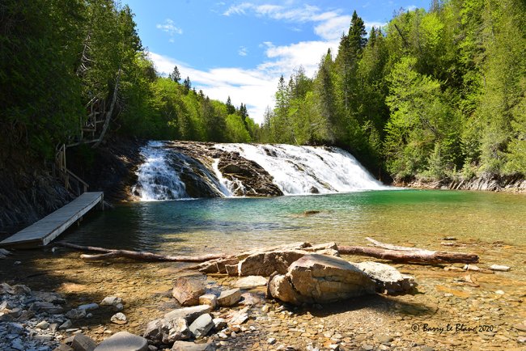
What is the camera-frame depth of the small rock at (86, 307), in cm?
463.3
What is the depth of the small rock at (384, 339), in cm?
355.1
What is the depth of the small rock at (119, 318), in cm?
427.7
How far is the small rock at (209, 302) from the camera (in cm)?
469.1
